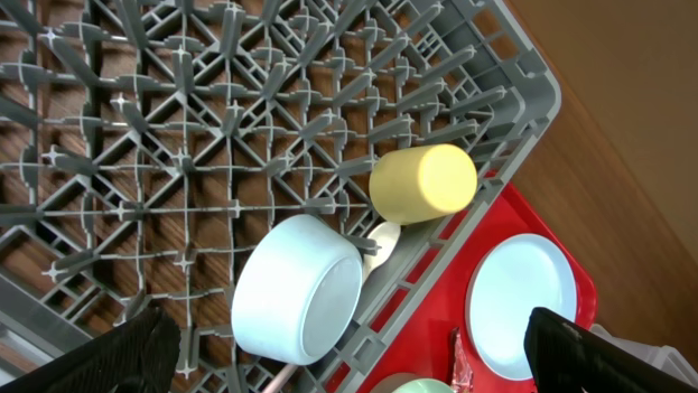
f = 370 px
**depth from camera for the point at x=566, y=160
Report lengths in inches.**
20.6 in

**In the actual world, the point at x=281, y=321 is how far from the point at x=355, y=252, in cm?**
7.5 cm

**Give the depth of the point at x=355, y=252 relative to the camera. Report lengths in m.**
0.283 m

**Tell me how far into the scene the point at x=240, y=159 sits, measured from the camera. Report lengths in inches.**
13.8 in

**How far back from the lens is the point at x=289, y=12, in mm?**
369 mm

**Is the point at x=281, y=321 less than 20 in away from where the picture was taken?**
yes

